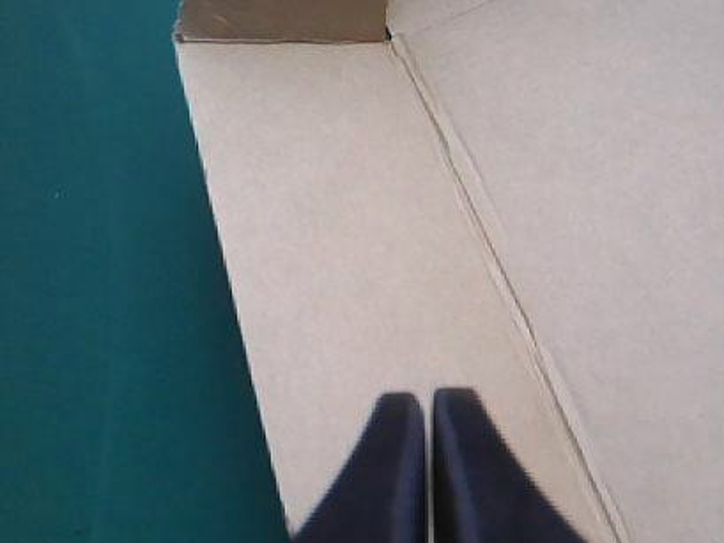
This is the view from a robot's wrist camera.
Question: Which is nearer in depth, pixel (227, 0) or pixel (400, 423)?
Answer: It looks like pixel (400, 423) is nearer.

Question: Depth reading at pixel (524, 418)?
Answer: About 11.5 inches from the camera.

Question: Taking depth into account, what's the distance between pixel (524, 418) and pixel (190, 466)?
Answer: Roughly 4.8 inches.

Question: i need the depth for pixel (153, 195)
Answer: About 15.2 inches from the camera.

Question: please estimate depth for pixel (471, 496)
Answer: Maybe 3.5 inches.

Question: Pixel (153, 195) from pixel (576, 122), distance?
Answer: ~7.2 inches

